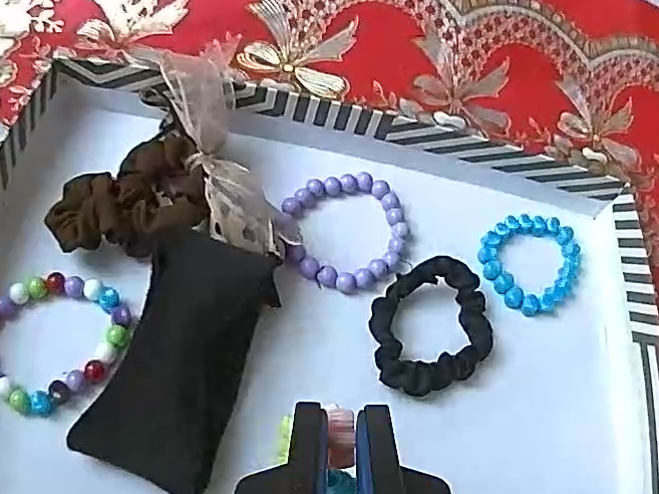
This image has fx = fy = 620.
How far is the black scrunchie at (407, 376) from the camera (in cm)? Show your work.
Actual size ≈ 5.8 cm
Opposite edges: (411, 269), (447, 387)
Apparent size = √((447 - 411)² + (387 - 269)²) = 123 px
Distance from the camera = focal length · actual size / apparent size = 620 · 5.8 / 123 = 29.2 cm
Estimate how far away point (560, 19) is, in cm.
40.8
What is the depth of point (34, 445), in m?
0.230
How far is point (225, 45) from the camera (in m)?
0.355
